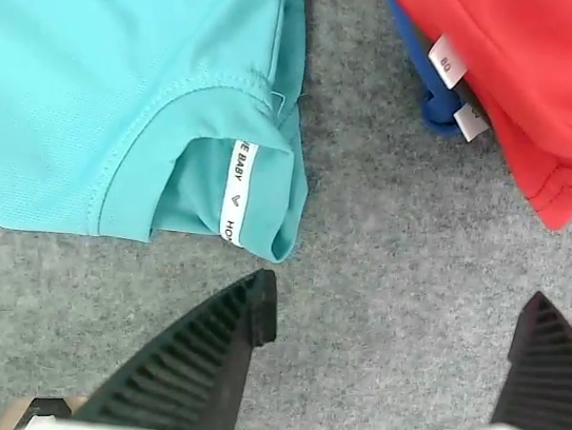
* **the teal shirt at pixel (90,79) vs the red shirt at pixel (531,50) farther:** The teal shirt.
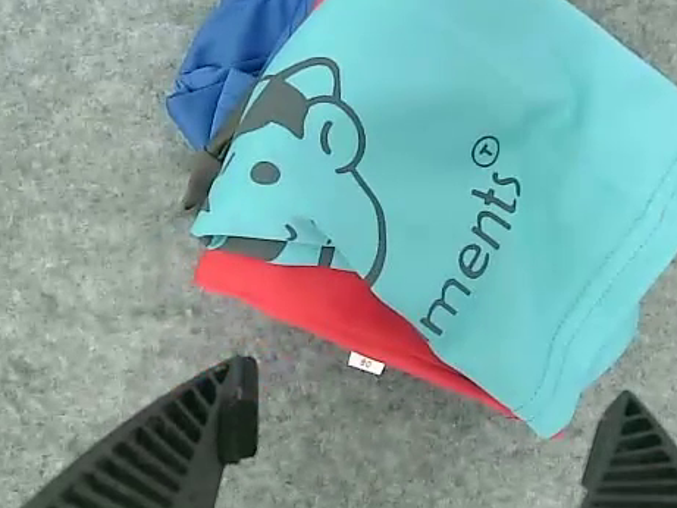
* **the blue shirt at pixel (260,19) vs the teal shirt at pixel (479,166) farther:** The blue shirt.
